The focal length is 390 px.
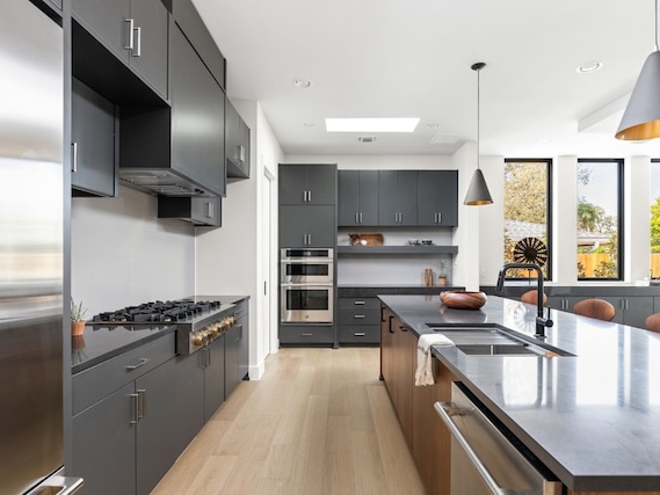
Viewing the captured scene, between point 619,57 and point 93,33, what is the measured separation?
359cm

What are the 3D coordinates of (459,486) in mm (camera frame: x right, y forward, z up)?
(441, 1318, -810)

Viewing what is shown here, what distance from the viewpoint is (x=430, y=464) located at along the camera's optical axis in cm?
187

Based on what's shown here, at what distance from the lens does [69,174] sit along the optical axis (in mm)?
1150

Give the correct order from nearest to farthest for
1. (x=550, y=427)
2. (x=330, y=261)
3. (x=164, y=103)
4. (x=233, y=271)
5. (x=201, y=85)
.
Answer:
(x=550, y=427) → (x=164, y=103) → (x=201, y=85) → (x=233, y=271) → (x=330, y=261)

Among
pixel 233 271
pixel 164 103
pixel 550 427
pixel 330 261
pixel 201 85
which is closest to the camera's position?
pixel 550 427

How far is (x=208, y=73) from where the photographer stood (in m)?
2.82

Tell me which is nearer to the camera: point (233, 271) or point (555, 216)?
point (233, 271)

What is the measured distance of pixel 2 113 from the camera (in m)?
0.91

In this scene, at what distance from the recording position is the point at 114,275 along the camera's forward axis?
8.41ft

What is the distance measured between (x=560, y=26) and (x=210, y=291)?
3.70 m

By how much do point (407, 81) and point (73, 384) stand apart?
3.35 meters

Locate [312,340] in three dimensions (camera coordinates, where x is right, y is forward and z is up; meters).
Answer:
(-0.24, 5.45, -1.29)

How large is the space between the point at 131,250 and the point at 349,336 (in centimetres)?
344

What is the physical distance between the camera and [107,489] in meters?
1.59

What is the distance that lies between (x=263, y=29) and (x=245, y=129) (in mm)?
1257

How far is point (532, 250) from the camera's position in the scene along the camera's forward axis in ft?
19.8

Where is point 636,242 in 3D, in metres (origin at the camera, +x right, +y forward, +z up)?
(4.65, 5.84, 0.07)

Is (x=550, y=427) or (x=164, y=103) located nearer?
(x=550, y=427)

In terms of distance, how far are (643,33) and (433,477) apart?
321 cm

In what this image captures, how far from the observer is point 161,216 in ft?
10.6

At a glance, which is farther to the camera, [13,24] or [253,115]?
[253,115]

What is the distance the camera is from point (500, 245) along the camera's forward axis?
6.06 meters
